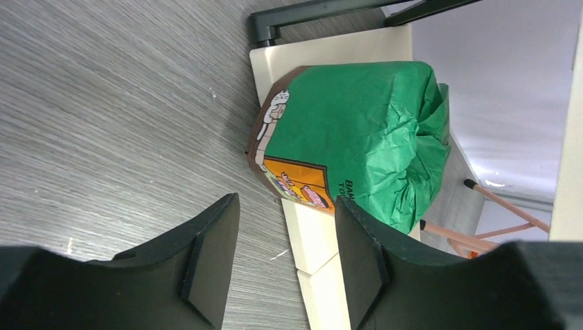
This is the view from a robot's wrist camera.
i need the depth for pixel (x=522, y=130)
544 millimetres
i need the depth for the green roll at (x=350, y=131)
168 millimetres
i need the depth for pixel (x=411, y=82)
174 millimetres
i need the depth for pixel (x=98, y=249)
200 millimetres
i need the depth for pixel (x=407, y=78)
172 millimetres
